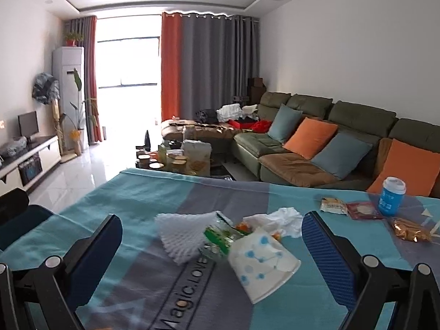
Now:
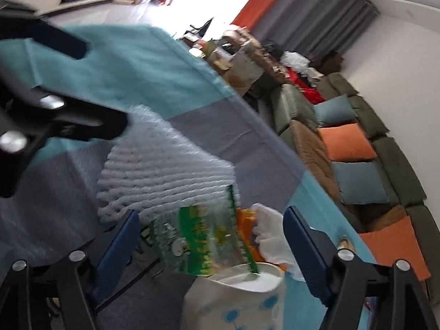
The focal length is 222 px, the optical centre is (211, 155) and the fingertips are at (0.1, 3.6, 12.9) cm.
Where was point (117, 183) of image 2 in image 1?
[174, 247]
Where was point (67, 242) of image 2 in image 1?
[169, 281]
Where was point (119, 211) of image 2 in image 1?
[182, 256]
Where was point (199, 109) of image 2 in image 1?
[186, 198]
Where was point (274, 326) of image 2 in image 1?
[280, 251]
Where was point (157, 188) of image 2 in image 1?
[192, 239]
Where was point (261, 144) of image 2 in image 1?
[232, 191]
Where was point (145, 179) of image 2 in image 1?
[184, 239]
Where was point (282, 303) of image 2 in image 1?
[272, 239]
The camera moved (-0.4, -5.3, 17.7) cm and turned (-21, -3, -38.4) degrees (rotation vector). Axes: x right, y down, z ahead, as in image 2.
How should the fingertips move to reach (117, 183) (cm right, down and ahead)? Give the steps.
Match in image 1: (174, 247)
Lens distortion: small
With the camera's turn undone = (174, 247) rotated by (21, 3, 38.4) degrees = (166, 130)
Shift in y = 130 − 183 = -53 px
Pixels from centre = 130 − 155 = -25 px
Depth = (focal length × move down − pixels from centre × move ahead) / shift = (222 × (-5.3) − (-25) × 17.7) / (-53) = (-1176.6 − (-442.5)) / (-53) = -734.1 / (-53) = 13.9 cm
Right of the camera ≈ -6.3 cm
Down from the camera ≈ 1.9 cm
From the fingertips = (right, down, depth) − fingertips = (-6.3, 1.9, 13.9) − (0.1, 3.6, 12.9) = (-6.4, -1.7, 1.0) cm
Would the fingertips close on that exact spot? no
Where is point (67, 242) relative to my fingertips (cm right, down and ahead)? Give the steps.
Match in image 1: (169, 281)
Lens distortion: large, but it mostly cancels out here
With the camera's turn undone = (169, 281) rotated by (21, 3, 38.4) degrees = (147, 151)
Shift in y = 151 − 242 = -91 px
Pixels from centre = 151 − 155 = -4 px
Depth = (focal length × move down − pixels from centre × move ahead) / shift = (222 × (-5.3) − (-4) × 17.7) / (-91) = (-1176.6 − (-70.8)) / (-91) = -1105.8 / (-91) = 12.2 cm
Right of the camera ≈ -10.0 cm
Down from the camera ≈ 6.1 cm
From the fingertips = (right, down, depth) − fingertips = (-10.0, 6.1, 12.2) − (0.1, 3.6, 12.9) = (-10.1, 2.5, -0.7) cm
Would the fingertips close on that exact spot? no
